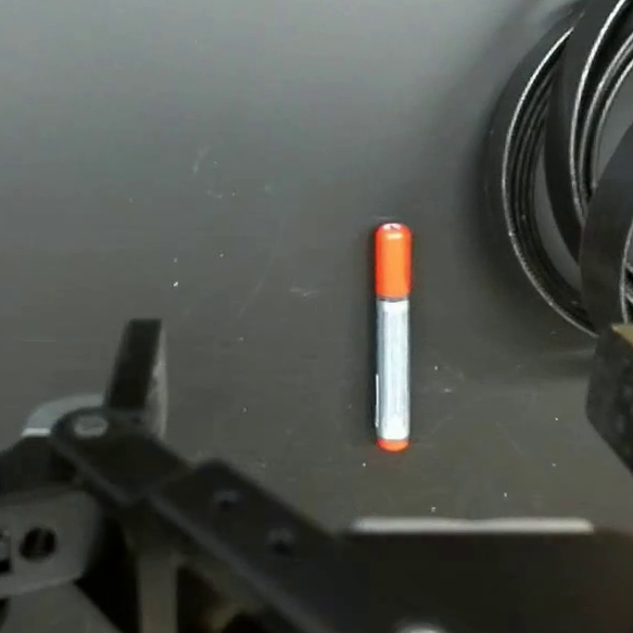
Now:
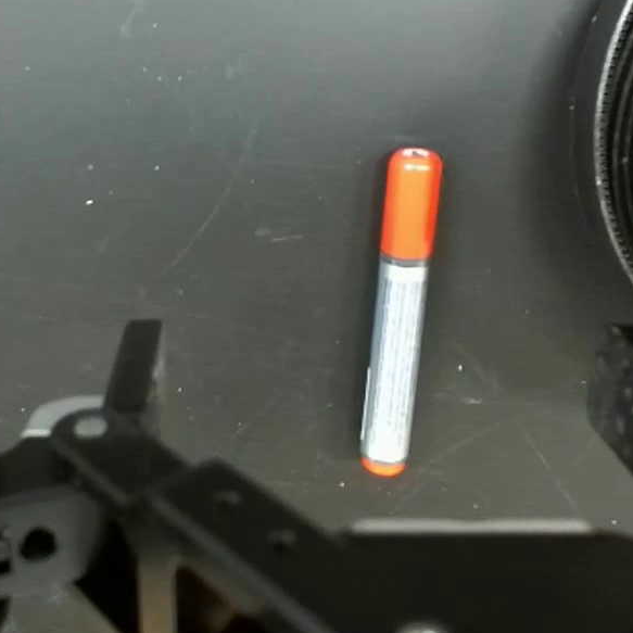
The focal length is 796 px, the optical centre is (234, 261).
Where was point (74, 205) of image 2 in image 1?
[165, 286]
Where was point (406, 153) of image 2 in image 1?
[386, 227]
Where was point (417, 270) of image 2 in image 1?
[403, 303]
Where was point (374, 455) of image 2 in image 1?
[387, 436]
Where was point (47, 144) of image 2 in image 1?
[145, 248]
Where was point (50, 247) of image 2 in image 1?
[149, 318]
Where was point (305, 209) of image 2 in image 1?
[322, 271]
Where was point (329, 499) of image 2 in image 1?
[356, 478]
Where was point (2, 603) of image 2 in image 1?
on the gripper
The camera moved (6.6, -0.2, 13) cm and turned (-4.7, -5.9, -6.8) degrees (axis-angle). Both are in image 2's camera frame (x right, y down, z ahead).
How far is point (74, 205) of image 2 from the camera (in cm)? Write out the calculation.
Match in image 1: (165, 286)
Lens distortion: small
Without the rotation = (165, 286) rotated by (4.7, 5.9, 6.8) degrees = (248, 217)
Disparity in x = 248 − 74 = 174 px
Pixels from centre = 248 − 234 = 14 px
Depth = (focal length × move right − pixels from centre × move ahead) / disparity = (796 × 6.6 − 14 × 13) / 174 = (5253.6 − 182) / 174 = 5071.6 / 174 = 29.1 cm
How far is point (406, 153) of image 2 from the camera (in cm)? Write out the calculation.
Match in image 1: (386, 227)
Lens distortion: small
Without the rotation = (386, 227) rotated by (4.7, 5.9, 6.8) degrees = (481, 183)
Disparity in x = 481 − 406 = 75 px
Pixels from centre = 481 − 234 = 247 px
Depth = (focal length × move right − pixels from centre × move ahead) / disparity = (796 × 6.6 − 247 × 13) / 75 = (5253.6 − 3211) / 75 = 2042.6 / 75 = 27.2 cm
